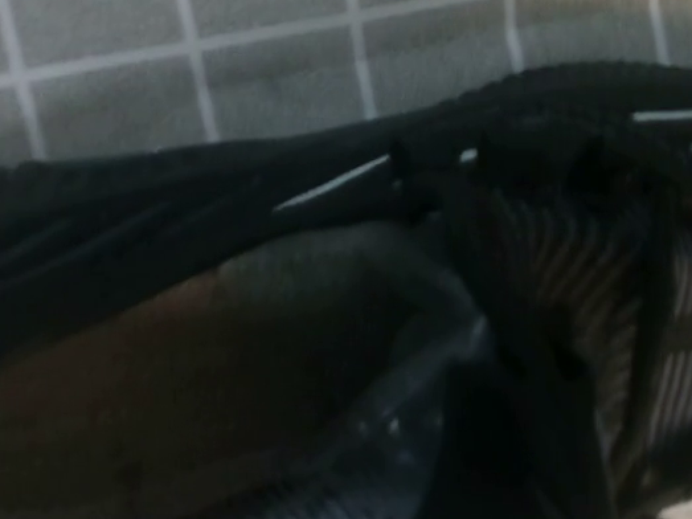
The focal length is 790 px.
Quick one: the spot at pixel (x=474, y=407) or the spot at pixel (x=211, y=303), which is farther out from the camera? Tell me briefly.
The spot at pixel (x=211, y=303) is farther.
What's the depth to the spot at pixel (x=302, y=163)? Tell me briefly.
It's roughly 0.180 m from the lens.
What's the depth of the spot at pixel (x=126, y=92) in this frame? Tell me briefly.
About 0.185 m from the camera.
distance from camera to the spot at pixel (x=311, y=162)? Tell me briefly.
0.180 m, roughly.
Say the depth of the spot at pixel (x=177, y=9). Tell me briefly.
0.186 m or so.
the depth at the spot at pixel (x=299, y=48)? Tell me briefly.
Around 0.192 m.
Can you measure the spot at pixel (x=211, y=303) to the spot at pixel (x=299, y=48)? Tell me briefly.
Around 0.065 m.
